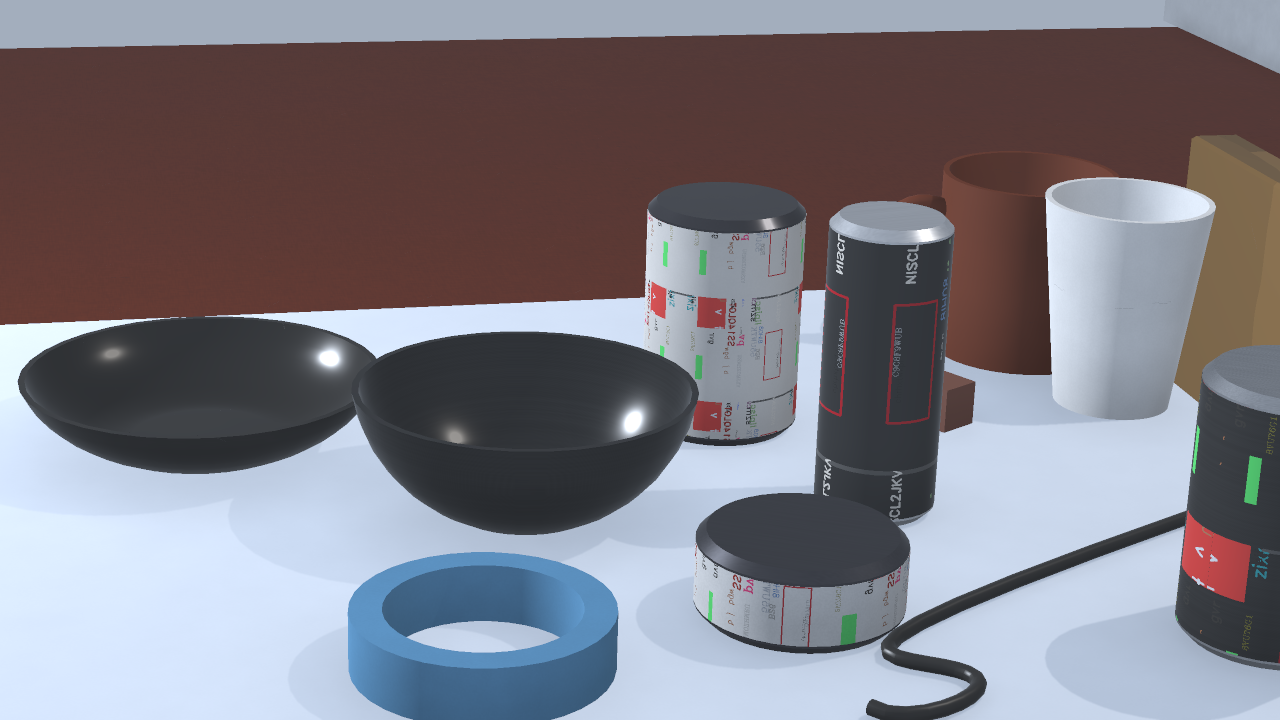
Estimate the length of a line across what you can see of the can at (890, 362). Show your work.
Actual span ≈ 5.2 cm
Edges: (821, 358), (943, 366)
Apparent span = √((943 - 821)² + (366 - 358)²) = 122 px
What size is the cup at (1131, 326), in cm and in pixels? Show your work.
Actual span ≈ 12.4 cm
Edges: (1131, 178), (1131, 419)
Apparent span = 419 - 178 = 241 px
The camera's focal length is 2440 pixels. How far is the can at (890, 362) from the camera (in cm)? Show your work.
Distance from the camera = focal length · actual span / apparent span = 2440 · 5.2 / 122 = 104.0 cm
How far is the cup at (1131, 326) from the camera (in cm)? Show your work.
Distance from the camera = focal length · actual span / apparent span = 2440 · 12.4 / 241 = 125.5 cm
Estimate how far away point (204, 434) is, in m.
1.127
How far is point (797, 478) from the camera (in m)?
1.109
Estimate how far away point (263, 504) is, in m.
1.062
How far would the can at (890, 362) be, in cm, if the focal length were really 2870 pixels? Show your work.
Distance from the camera = focal length · actual span / apparent span = 2870 · 5.2 / 122 = 122.3 cm
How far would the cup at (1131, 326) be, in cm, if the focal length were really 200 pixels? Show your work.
Distance from the camera = focal length · actual span / apparent span = 200 · 12.4 / 241 = 10.3 cm
